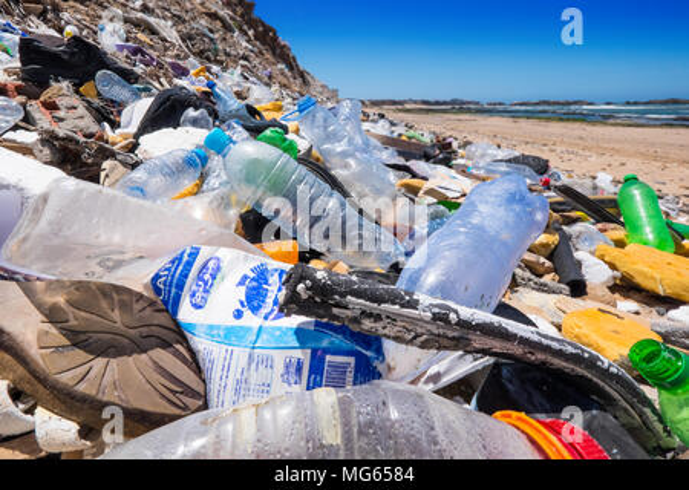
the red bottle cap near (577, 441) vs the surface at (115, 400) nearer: The red bottle cap near (577, 441).
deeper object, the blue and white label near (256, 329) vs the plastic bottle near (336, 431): The blue and white label.
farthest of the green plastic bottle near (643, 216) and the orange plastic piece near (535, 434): The green plastic bottle.
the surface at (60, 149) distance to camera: 55.1 cm.
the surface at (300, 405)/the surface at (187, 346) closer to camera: The surface at (300, 405).
